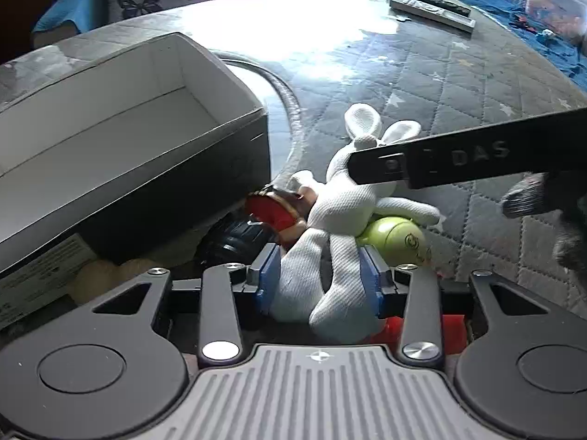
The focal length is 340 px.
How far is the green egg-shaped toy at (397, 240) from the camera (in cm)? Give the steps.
Physical size: about 3.8 cm
Edges: (371, 221), (424, 259)
Size in pixels = sqrt((424 - 371)^2 + (259 - 221)^2) = 65 px
Distance from the camera = focal length * physical size / size in pixels = 340 * 3.8 / 65 = 19.9 cm
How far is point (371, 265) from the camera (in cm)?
12.2
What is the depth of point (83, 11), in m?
0.99
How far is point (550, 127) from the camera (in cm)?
11.1
